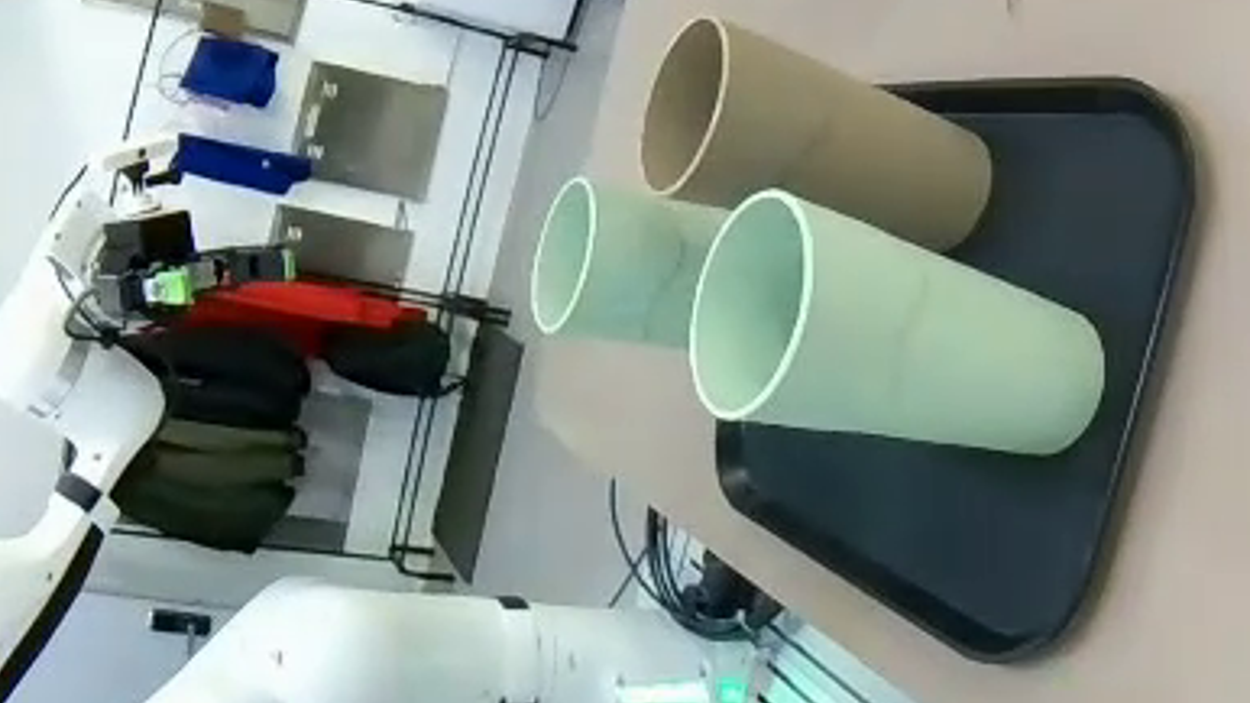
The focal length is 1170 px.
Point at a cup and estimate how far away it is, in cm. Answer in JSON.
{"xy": [837, 325], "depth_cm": 39.8}
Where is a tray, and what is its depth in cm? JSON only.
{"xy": [979, 542], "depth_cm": 53.5}
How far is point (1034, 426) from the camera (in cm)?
46.8
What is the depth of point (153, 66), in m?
3.601
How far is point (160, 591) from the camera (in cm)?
378.4
